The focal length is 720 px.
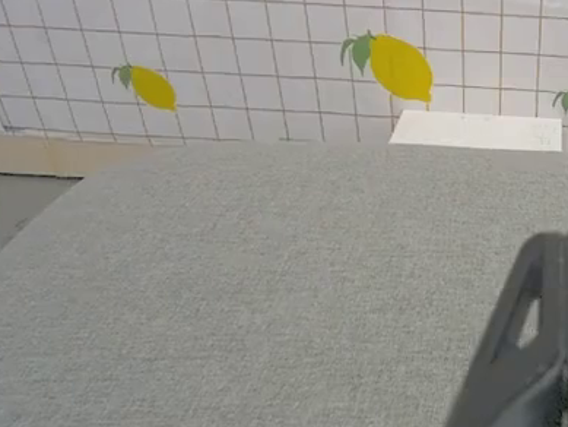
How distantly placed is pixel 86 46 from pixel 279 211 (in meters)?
0.745

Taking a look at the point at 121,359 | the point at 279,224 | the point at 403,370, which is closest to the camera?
the point at 403,370

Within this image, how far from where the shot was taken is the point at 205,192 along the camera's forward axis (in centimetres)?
46.4

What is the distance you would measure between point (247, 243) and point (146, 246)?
5.3 cm

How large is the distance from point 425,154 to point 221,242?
136 millimetres

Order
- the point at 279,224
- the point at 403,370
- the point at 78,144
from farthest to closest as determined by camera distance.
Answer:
the point at 78,144
the point at 279,224
the point at 403,370

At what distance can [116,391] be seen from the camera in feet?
1.080

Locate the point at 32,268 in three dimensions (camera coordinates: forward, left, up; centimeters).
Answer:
(42.6, 12.1, -2.8)

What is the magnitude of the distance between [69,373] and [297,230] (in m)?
0.126

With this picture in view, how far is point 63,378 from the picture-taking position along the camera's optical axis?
34.4cm

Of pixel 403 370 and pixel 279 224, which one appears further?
pixel 279 224

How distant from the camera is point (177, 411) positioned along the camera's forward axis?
311 millimetres

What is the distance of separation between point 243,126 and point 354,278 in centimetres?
74.7

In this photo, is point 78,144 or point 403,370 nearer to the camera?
point 403,370

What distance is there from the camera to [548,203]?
1.261 feet

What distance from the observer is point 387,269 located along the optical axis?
360 millimetres

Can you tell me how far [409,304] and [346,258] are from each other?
53 mm

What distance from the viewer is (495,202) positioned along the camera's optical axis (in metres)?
0.397

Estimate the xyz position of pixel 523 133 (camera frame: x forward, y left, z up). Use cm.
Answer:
(90.6, -30.2, 10.6)

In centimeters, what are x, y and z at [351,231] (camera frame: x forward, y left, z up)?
(39.5, -3.5, -1.0)

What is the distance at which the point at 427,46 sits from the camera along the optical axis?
0.930 metres

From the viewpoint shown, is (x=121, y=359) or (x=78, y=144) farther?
(x=78, y=144)

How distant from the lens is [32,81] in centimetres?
115.5
